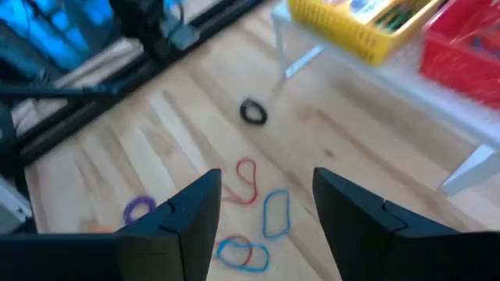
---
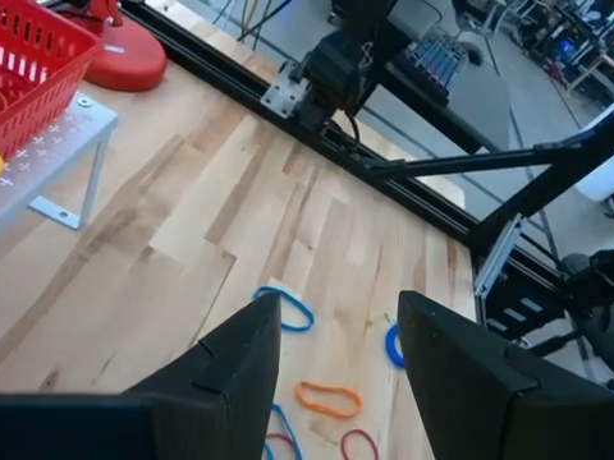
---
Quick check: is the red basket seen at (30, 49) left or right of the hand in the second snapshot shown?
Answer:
Left
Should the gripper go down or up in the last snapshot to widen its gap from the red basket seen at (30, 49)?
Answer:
Down
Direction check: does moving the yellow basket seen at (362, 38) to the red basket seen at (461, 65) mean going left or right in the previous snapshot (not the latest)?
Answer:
Right
